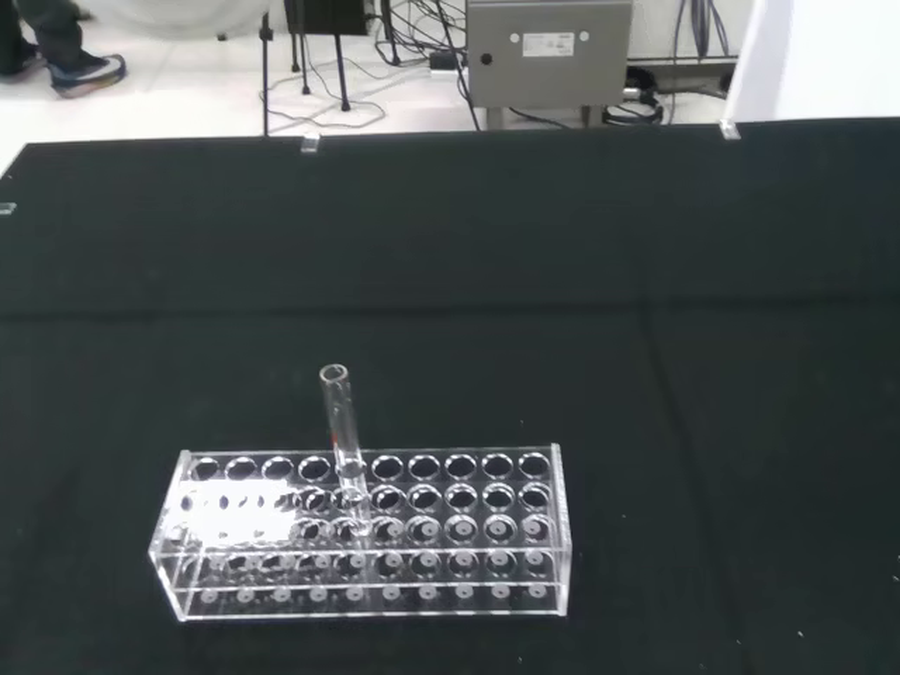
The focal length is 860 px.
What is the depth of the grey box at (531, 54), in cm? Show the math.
Actual span ≈ 40.2 cm
Edges: (470, 54), (626, 54)
Apparent span = 626 − 470 = 156 px
Depth = focal length × actual span ÷ apparent span = 860 × 40.2 ÷ 156 = 221.6 cm
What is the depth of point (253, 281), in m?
0.829
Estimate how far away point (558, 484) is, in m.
0.533
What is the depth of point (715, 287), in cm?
80.8
